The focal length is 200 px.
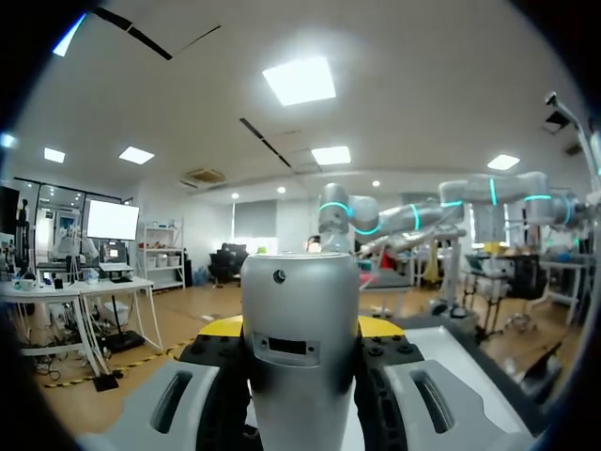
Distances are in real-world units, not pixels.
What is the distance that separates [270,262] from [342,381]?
63 mm

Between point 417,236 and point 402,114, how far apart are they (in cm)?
161.4

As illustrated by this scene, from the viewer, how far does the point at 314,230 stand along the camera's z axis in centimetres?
535.8

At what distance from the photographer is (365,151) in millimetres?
3088

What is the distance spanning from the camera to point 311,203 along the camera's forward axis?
5.43 metres

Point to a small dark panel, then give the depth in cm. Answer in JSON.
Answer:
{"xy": [288, 347], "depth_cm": 7.1}

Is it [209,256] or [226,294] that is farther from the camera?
[209,256]

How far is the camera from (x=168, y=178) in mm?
3719

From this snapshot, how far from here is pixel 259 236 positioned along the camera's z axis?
551.6 centimetres

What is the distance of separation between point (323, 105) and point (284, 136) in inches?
34.13

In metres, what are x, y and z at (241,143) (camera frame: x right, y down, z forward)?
(-0.975, -1.374, 2.747)

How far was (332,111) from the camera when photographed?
2072 mm

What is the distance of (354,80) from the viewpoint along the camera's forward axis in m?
1.51

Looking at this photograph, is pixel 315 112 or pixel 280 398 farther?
pixel 315 112

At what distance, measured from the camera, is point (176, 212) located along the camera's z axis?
438.1 cm

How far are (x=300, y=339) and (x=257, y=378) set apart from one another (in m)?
0.03

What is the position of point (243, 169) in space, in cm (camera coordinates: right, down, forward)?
(-124.8, -127.7, 378.0)

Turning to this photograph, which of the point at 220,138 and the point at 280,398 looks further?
the point at 220,138
